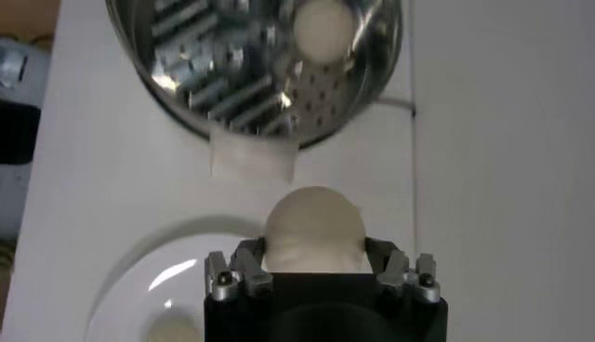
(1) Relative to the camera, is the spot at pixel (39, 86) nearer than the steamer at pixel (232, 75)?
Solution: No
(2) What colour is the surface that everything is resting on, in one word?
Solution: White
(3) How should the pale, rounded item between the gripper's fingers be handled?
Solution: Hold it gently from both sides so that it doesn't get squashed or slip out.
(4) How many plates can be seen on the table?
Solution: One plate
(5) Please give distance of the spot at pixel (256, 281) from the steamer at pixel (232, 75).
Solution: 26.9 centimeters
